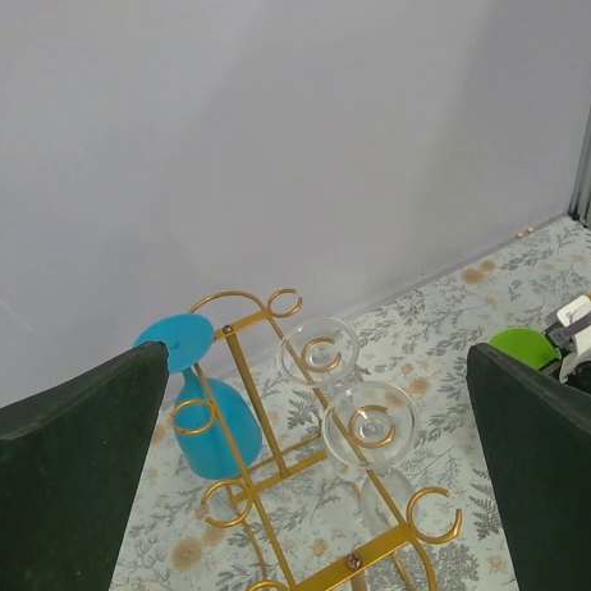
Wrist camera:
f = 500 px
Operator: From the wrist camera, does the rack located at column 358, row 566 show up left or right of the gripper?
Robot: right
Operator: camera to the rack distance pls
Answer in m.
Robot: 0.295
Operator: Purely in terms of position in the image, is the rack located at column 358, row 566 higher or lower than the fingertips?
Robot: lower
